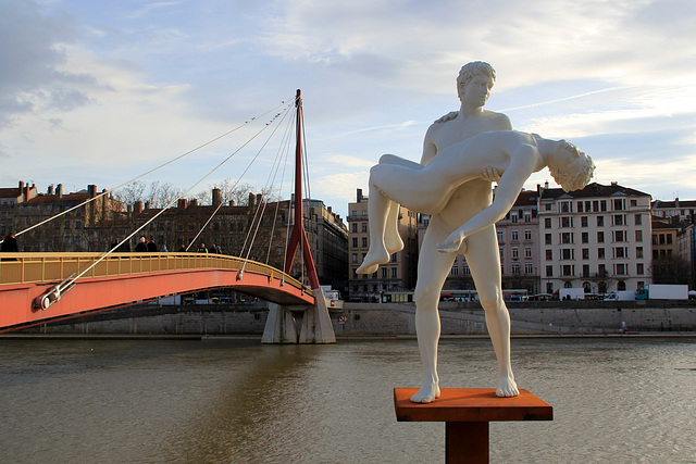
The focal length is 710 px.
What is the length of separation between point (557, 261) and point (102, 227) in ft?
125

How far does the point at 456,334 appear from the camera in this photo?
41.2 m

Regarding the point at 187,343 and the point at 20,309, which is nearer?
the point at 20,309

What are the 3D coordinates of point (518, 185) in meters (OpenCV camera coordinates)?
(1.38, -0.38, 5.78)

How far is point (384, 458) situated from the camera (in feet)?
37.4

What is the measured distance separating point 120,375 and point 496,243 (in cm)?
1900

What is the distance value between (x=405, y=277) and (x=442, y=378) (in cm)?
5291

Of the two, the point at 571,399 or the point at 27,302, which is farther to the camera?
the point at 571,399

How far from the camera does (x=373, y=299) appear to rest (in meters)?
60.2

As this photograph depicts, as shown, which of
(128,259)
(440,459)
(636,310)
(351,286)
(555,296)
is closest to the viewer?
(440,459)

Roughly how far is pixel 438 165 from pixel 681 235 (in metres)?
76.9

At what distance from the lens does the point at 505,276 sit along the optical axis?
6391 cm

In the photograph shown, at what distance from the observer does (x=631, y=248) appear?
60844 millimetres

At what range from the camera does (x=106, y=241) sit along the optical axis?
4994cm

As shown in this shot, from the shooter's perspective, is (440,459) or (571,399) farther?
(571,399)

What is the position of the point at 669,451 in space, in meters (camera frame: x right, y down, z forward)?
(5.41, 3.70, 11.98)

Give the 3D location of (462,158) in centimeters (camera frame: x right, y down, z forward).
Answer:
(96, -62, 597)

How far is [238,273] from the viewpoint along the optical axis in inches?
982

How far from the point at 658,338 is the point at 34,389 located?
1236 inches

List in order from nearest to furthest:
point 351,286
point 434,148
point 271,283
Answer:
1. point 434,148
2. point 271,283
3. point 351,286

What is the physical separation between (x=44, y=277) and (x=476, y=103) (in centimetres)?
940

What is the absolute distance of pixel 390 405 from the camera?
16.5 metres

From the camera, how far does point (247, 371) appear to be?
2400 cm
